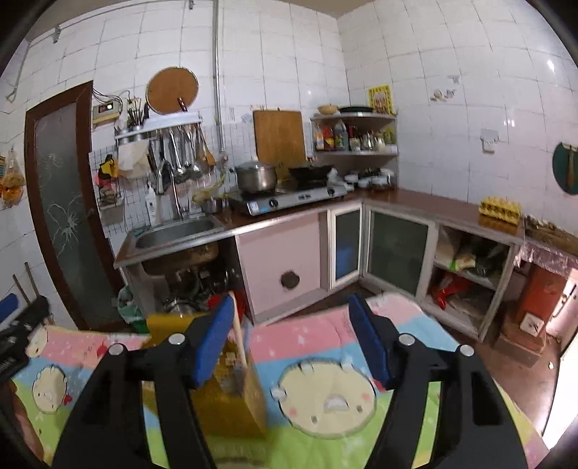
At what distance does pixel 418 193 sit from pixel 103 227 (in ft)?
7.892

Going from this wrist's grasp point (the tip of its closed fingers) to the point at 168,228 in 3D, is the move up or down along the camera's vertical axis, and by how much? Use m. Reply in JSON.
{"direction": "up", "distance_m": 0.085}

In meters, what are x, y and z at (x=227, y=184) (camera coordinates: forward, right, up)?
(1.514, -0.447, 0.370)

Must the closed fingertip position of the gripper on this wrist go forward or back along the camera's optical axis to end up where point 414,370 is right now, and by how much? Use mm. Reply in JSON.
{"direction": "back", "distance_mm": 74}

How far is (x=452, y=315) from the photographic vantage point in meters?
1.068

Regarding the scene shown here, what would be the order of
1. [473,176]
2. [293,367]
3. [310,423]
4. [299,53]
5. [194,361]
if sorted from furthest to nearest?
[299,53], [473,176], [293,367], [310,423], [194,361]

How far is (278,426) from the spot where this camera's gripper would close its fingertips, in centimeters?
24.4

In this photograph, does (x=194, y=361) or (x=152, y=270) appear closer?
(x=194, y=361)

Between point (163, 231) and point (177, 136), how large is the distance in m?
0.621

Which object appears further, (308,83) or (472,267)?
(308,83)

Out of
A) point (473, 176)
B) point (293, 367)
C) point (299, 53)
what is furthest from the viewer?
point (299, 53)

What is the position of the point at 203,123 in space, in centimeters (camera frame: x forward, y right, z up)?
(131.7, -60.3, 78.3)

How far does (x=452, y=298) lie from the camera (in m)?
1.150

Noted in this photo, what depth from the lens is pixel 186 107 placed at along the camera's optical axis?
1207mm

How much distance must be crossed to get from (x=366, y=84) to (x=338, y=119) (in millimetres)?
563

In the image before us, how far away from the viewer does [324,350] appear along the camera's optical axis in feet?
1.139

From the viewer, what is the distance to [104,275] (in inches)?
47.08

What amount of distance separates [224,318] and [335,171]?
6.075 feet

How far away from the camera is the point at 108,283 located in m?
1.221

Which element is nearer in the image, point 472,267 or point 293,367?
point 293,367

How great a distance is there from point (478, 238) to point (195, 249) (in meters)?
1.823

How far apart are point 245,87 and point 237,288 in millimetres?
1450

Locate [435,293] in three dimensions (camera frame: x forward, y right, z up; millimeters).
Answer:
(1230, 978, -381)

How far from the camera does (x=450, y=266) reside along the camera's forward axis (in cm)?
106.5

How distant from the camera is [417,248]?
1.215 metres

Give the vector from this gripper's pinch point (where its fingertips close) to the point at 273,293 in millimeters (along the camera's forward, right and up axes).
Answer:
(1229, -104, -320)

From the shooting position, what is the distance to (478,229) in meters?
0.834
